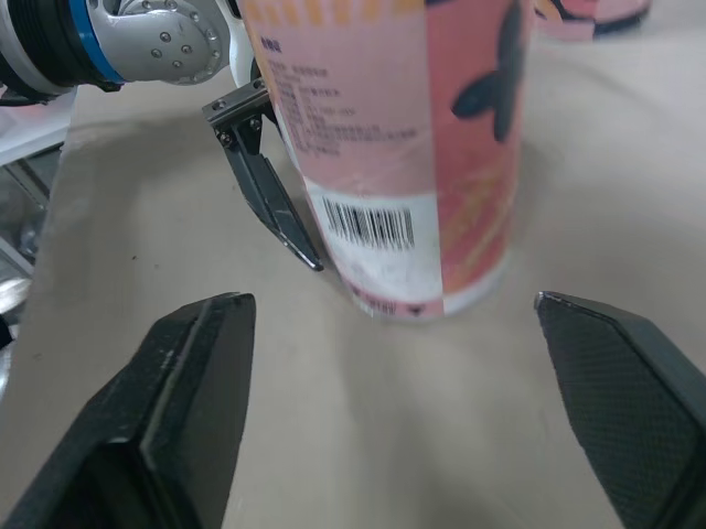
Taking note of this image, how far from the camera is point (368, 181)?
114mm

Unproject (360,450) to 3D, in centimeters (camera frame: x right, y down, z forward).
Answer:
(0.2, 5.9, 13.8)

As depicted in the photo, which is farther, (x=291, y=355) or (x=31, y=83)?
(x=31, y=83)

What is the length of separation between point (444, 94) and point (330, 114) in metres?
0.026

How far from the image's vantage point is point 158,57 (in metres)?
0.243

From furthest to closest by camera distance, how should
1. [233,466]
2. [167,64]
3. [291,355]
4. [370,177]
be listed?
[167,64] → [291,355] → [370,177] → [233,466]

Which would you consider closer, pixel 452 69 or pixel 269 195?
pixel 452 69

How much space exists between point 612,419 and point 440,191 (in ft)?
0.219

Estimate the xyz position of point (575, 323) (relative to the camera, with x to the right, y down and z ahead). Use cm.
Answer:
(4.4, 1.2, 8.6)

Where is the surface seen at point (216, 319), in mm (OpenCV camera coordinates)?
(-24, 9, 75)

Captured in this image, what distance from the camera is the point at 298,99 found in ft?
0.340

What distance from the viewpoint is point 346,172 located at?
0.374 ft

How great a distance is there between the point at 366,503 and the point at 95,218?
0.727 feet

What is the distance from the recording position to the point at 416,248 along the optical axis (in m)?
0.131

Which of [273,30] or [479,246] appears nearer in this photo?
[273,30]

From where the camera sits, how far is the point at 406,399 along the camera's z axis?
0.147 meters

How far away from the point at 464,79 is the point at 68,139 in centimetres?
32.6

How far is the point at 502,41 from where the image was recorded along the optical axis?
9.5cm

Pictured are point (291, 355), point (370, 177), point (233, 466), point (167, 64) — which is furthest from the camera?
point (167, 64)

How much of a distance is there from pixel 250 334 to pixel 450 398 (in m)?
0.079

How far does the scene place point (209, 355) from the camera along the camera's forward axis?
0.068m

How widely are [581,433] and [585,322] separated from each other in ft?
0.071

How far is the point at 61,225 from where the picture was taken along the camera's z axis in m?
0.252
